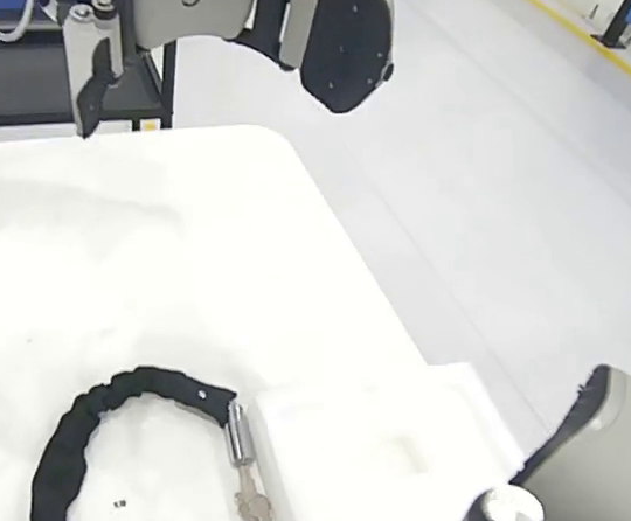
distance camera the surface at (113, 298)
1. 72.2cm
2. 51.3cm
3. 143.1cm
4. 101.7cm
2. 51.3cm
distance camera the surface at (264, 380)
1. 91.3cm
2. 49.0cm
2. 49.0cm
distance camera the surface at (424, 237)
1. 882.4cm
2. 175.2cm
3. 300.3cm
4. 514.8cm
2. 175.2cm
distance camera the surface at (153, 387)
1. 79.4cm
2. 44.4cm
2. 44.4cm
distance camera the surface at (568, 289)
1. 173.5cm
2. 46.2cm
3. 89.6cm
1. 173.5cm
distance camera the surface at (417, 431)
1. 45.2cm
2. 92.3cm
1. 45.2cm
